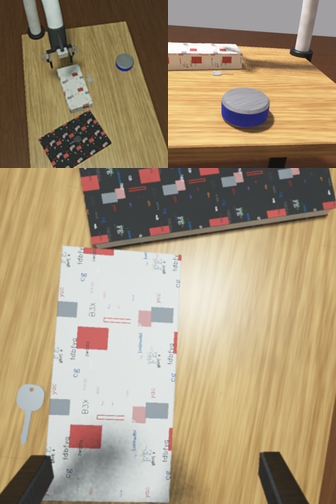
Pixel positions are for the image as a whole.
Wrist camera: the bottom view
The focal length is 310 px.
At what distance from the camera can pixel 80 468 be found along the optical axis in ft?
0.844

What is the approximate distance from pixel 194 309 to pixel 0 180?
9.08 inches

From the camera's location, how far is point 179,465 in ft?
1.001

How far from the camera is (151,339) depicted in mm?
266

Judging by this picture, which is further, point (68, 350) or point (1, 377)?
point (1, 377)

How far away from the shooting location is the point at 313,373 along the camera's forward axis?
0.314 m

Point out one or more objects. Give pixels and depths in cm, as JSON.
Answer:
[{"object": "key", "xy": [29, 404], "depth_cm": 30.3}, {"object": "box", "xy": [113, 376], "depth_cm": 26.3}]

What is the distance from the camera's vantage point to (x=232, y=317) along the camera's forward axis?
0.316 meters

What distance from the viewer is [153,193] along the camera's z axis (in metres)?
0.303

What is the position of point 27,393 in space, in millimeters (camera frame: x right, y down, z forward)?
(-133, 55, 303)

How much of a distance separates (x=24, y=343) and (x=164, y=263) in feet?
0.517

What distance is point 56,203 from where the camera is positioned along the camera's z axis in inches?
12.57

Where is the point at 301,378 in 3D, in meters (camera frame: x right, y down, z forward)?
(0.138, 0.044, 0.313)

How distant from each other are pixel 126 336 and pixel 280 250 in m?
0.187

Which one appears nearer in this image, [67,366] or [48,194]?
[67,366]

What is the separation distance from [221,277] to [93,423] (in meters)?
0.186

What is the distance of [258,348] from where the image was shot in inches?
12.38
